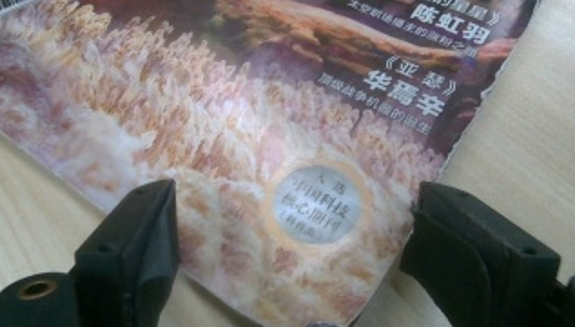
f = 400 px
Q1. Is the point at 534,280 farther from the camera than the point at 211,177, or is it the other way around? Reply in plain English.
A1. The point at 211,177 is the more distant one.

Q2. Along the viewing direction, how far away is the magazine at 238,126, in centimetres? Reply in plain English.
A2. That's 10.7 cm.

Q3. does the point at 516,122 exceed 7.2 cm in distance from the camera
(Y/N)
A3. Y.

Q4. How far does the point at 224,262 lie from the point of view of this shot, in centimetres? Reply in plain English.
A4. Looks like 9.3 cm.

